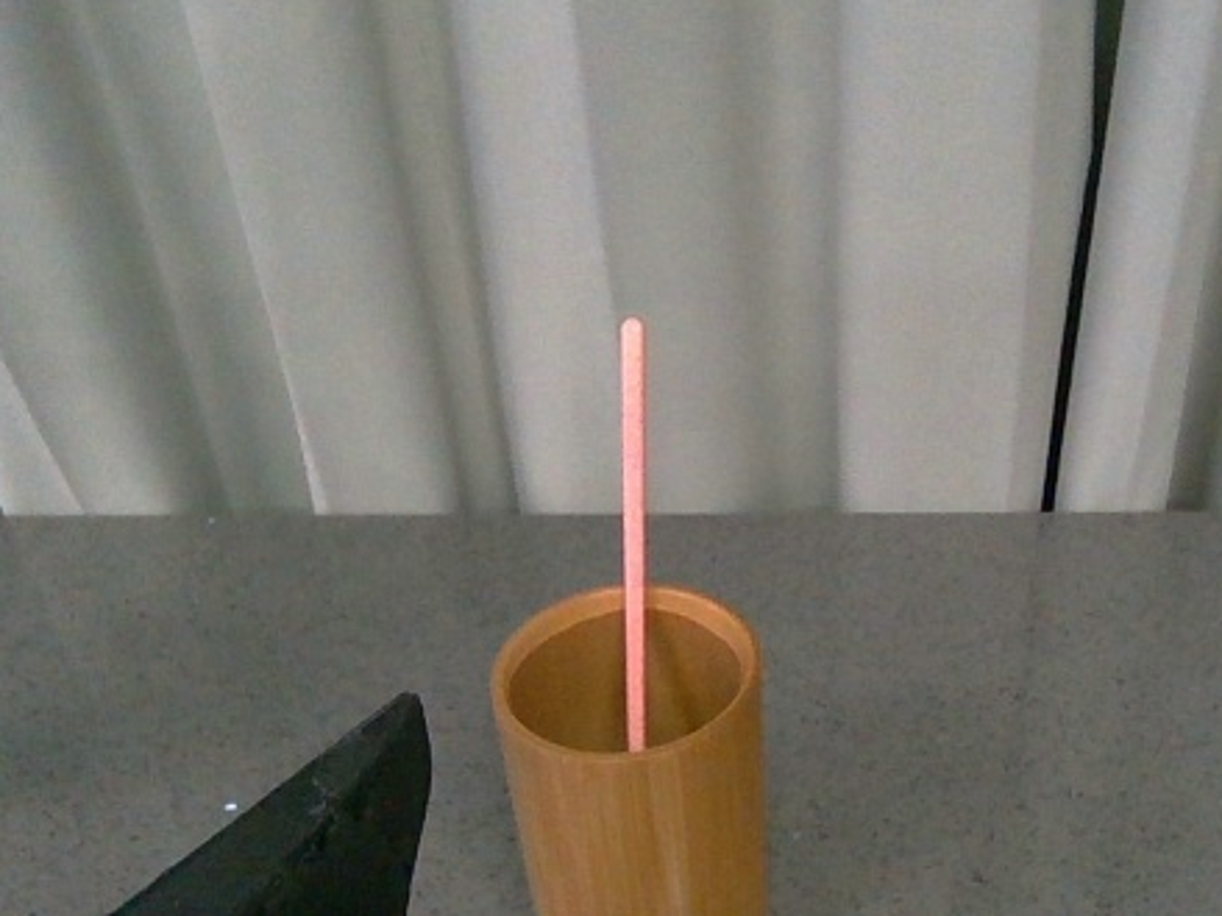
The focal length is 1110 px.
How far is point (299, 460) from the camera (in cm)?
65.8
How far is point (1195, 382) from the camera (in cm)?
64.4
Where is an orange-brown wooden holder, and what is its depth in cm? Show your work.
Pixel: (636, 867)
Edges: (515, 811), (763, 806)
Size in the image = √((763 − 515)² + (811 − 806)²) = 248 px
Actual size ≈ 7.5 cm
Depth = focal length × actual size ÷ size in the image = 1110 × 7.5 ÷ 248 = 33.6 cm
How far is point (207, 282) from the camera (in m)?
0.650
